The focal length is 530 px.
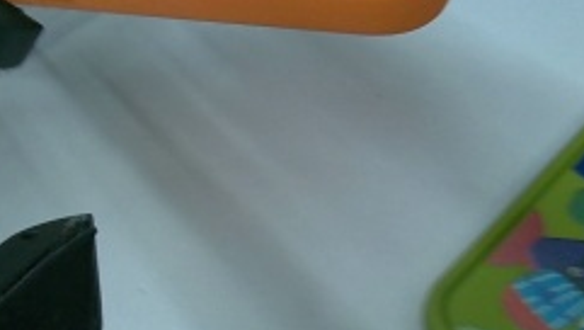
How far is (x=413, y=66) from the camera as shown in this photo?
0.237m

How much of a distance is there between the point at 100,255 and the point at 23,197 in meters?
0.052

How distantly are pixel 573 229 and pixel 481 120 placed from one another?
0.061 metres

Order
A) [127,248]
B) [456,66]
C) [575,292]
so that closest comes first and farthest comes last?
[575,292], [127,248], [456,66]

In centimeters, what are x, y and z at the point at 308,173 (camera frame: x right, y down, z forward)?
(0.7, 0.4, 21.3)

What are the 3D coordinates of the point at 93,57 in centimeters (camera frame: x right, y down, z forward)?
(-10.2, -5.5, 27.6)

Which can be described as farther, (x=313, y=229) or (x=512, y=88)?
(x=512, y=88)

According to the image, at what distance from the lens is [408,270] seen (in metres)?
0.183

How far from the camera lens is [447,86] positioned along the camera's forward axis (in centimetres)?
22.8

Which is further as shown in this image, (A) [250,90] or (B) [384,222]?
(A) [250,90]

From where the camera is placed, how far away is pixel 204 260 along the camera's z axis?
198mm

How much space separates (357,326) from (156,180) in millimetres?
105

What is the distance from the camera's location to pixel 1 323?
62 millimetres

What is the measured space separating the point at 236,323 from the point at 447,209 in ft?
0.286

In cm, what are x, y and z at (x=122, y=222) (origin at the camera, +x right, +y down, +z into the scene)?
(-6.9, 2.3, 21.4)

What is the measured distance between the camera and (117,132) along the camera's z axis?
0.797ft

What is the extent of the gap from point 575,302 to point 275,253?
10.1cm

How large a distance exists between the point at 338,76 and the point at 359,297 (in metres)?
0.105

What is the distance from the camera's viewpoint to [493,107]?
21.8cm

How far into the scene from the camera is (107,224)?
0.215 m

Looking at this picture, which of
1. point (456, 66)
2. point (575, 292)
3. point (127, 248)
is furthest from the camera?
point (456, 66)

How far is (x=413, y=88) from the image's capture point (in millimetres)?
231

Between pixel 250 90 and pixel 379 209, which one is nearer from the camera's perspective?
pixel 379 209
